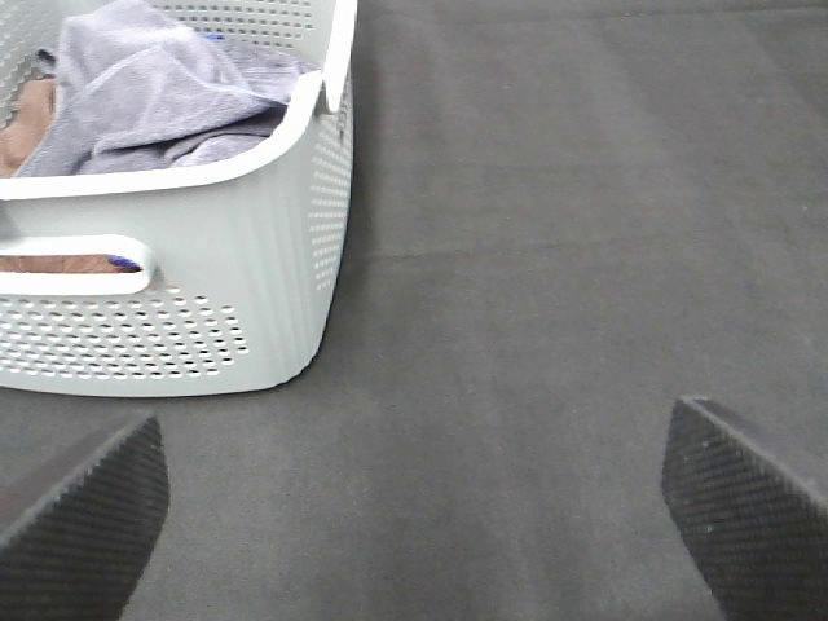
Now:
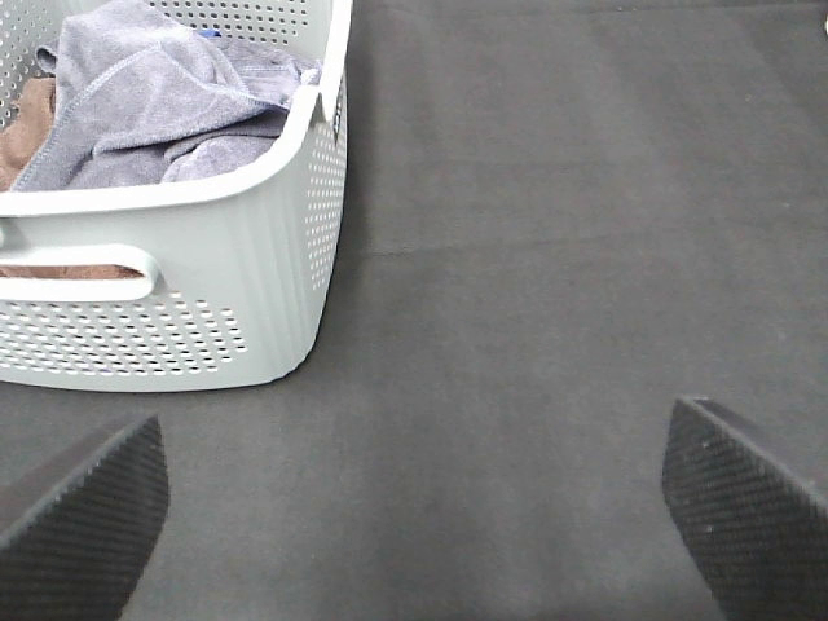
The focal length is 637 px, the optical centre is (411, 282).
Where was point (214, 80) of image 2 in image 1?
[216, 80]
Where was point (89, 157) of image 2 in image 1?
[89, 156]
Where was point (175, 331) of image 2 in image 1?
[173, 331]
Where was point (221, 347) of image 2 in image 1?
[222, 348]
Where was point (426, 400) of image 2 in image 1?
[435, 406]
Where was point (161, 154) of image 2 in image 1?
[162, 154]
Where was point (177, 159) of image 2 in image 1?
[179, 159]
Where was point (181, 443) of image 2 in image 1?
[179, 451]
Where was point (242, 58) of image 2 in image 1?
[246, 61]
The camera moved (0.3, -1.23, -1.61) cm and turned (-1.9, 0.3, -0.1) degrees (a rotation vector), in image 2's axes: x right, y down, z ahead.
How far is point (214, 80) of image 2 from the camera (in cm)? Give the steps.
In image 1: (216, 80)
Lens distortion: small
With the camera's turn undone = (216, 80) rotated by (1.9, -0.3, 0.1) degrees = (211, 56)
Shift in y = 56 - 80 = -24 px
Pixels from centre = 56 - 282 = -226 px
Depth = (focal length · move down - pixels from centre · move ahead) / shift = (637 · (-1.23) - (-226) · (-1.61)) / (-24) = (-783.51 - 363.86) / (-24) = -1147.37 / (-24) = 47.8 cm
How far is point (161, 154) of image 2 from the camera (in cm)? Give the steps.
In image 1: (162, 154)
Lens distortion: small
With the camera's turn undone = (162, 154) rotated by (1.9, -0.3, 0.1) degrees = (157, 131)
Shift in y = 131 - 154 = -23 px
Pixels from centre = 131 - 282 = -151 px
Depth = (focal length · move down - pixels from centre · move ahead) / shift = (637 · (-1.23) - (-151) · (-1.61)) / (-23) = (-783.51 - 243.11) / (-23) = -1026.62 / (-23) = 44.6 cm
